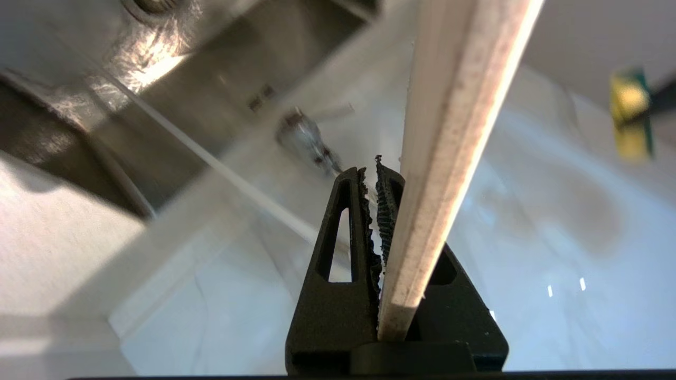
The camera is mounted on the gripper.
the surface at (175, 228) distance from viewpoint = 20.0 inches.
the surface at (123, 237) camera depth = 17.3 inches.
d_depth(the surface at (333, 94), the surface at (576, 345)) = 5.1 inches.
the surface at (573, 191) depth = 22.5 inches.
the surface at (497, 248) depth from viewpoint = 21.3 inches.
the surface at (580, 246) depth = 21.4 inches.
